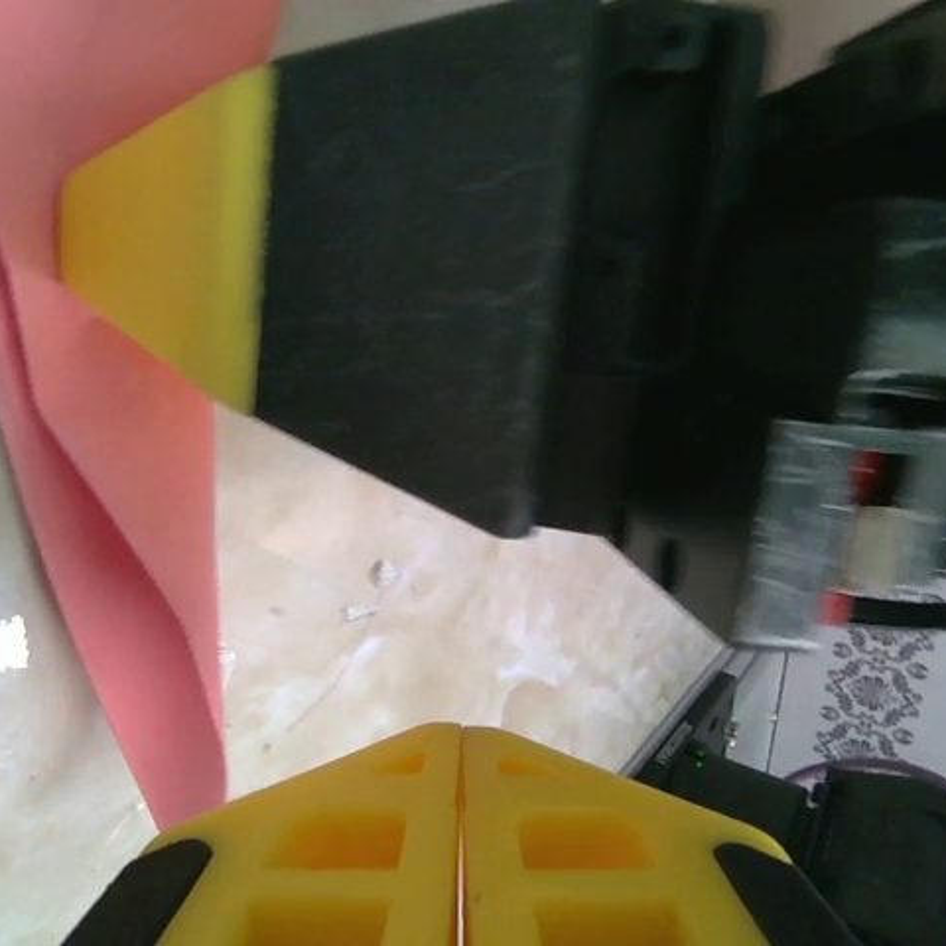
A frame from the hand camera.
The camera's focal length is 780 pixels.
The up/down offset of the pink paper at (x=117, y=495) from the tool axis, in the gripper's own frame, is 2 cm up.
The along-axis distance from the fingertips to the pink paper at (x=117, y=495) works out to 3 cm.
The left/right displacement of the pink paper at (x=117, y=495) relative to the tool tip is 5 cm left.
